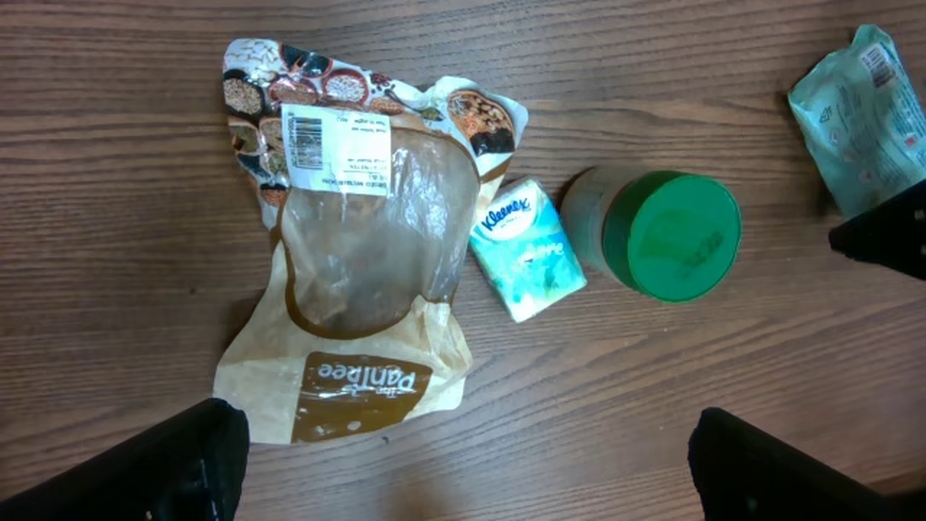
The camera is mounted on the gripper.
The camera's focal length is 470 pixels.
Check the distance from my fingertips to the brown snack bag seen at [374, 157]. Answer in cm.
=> Something like 15.6 cm.
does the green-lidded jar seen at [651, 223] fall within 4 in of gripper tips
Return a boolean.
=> False
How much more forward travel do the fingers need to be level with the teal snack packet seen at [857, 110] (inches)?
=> Looks like 10.3 in.
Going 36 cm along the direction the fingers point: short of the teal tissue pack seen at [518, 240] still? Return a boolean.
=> False
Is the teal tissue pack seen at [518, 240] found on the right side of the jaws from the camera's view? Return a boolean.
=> True
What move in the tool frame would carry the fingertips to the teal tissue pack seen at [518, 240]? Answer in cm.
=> In the tool frame, the offset from the fingertips to the teal tissue pack seen at [518, 240] is 3.1 cm to the right, 3.8 cm down and 18.1 cm forward.
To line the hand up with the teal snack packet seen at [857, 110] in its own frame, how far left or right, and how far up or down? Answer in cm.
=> Go 26.9 cm to the right and 2.5 cm up.
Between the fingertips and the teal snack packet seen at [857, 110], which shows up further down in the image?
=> In the image, the fingertips appear further down.
